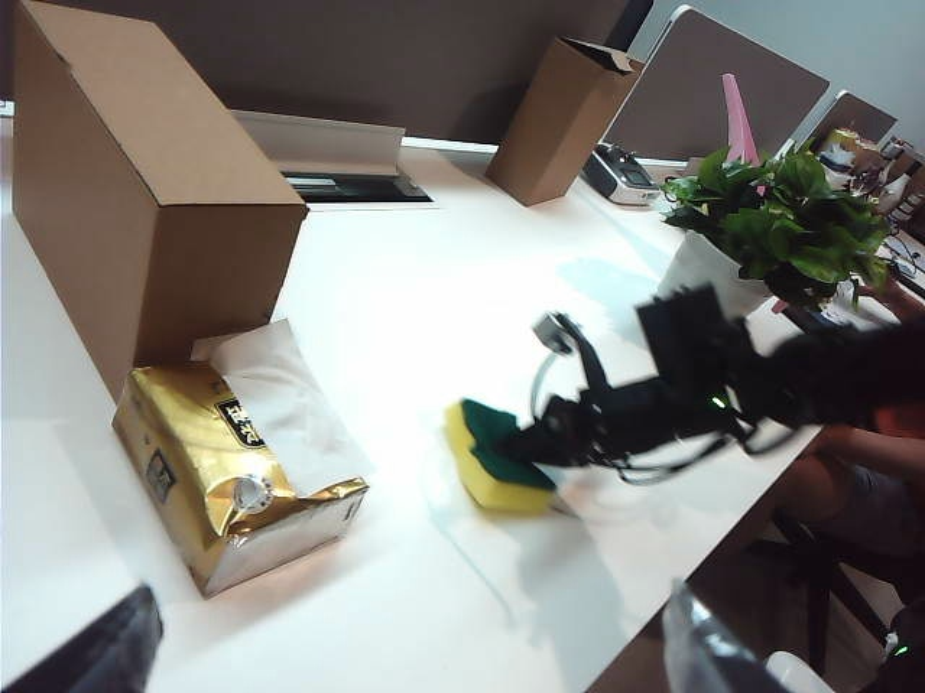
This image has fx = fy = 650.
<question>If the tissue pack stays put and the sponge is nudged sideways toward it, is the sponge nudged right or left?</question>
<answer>left</answer>
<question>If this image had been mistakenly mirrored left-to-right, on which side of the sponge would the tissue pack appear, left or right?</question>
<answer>right</answer>
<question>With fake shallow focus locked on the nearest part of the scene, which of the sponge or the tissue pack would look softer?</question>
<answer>the sponge</answer>
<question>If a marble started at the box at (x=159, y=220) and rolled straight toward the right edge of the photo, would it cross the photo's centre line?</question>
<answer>yes</answer>
